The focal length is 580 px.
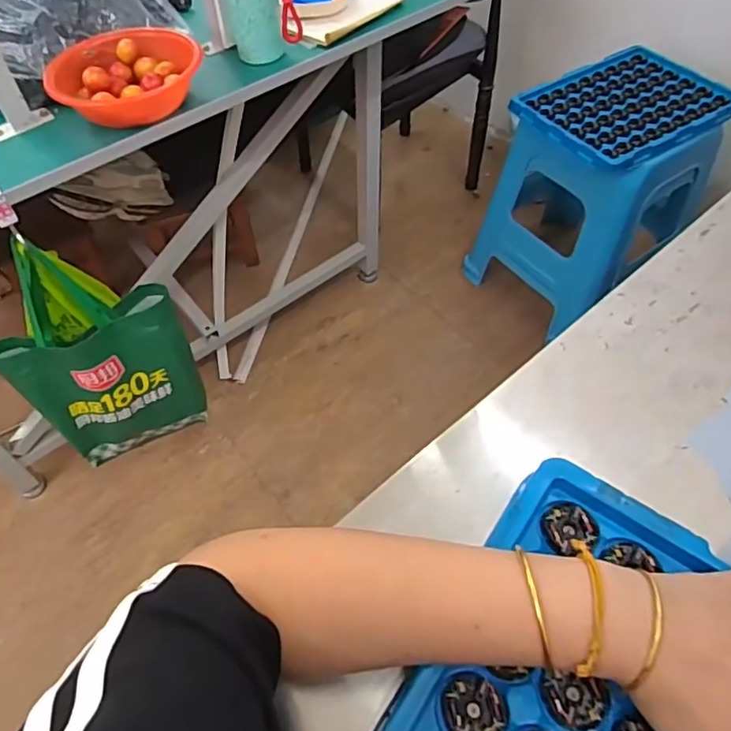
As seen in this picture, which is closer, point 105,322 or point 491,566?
point 491,566

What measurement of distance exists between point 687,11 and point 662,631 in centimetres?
151.3

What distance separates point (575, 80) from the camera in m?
1.144

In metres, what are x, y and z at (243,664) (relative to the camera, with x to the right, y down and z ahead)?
(-0.057, 0.134, 0.282)

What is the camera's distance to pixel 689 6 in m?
1.299

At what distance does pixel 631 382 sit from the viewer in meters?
0.460

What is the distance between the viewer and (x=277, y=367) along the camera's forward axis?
1392 millimetres

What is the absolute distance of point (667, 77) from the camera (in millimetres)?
1157

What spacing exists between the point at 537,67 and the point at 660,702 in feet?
5.507

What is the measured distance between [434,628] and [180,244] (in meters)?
0.943

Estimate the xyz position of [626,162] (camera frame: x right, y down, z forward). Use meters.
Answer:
(0.453, -0.360, 1.008)

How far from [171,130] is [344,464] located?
2.417 feet

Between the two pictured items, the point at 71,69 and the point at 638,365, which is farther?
the point at 71,69

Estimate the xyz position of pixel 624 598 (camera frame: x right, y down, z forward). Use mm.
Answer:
(125, 111, 308)

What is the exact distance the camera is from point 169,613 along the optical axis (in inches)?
11.03

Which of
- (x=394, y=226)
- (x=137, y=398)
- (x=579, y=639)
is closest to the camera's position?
(x=579, y=639)

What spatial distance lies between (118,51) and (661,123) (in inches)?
37.40

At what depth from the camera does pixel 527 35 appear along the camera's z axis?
1.552m

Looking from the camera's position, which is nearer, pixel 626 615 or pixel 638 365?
pixel 626 615

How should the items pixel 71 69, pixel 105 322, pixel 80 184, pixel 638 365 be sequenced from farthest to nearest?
pixel 80 184 → pixel 105 322 → pixel 71 69 → pixel 638 365

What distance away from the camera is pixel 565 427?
0.448 metres

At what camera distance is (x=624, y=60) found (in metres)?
1.190

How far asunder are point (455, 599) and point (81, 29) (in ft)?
2.757
